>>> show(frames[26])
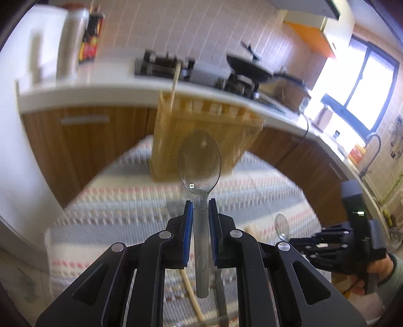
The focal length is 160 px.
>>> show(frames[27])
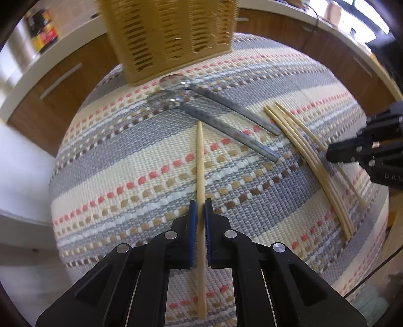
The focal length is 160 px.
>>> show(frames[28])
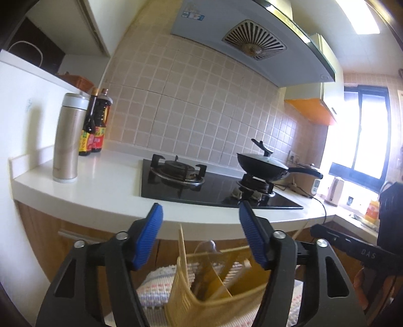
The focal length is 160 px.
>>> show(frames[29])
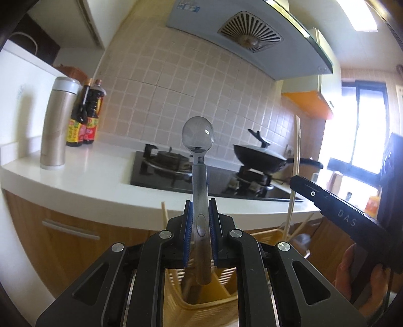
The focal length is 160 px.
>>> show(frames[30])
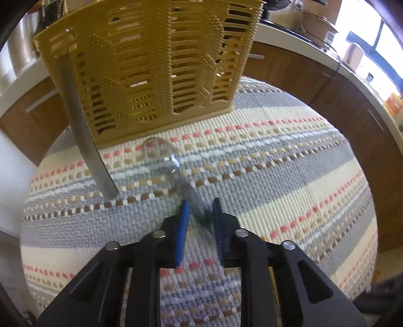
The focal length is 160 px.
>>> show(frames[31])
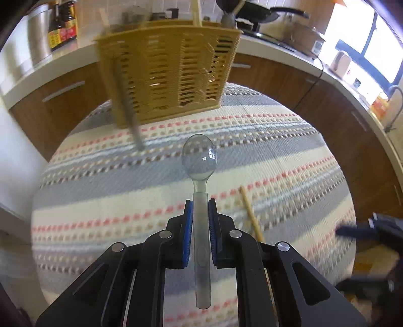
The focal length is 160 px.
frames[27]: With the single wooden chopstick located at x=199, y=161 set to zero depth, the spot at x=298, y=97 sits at 3.1cm.
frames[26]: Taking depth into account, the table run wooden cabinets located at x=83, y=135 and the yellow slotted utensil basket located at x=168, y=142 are 30.2cm apart.
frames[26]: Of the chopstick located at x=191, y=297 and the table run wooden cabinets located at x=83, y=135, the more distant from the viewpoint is the table run wooden cabinets.
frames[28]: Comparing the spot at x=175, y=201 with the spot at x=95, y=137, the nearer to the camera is the spot at x=175, y=201.
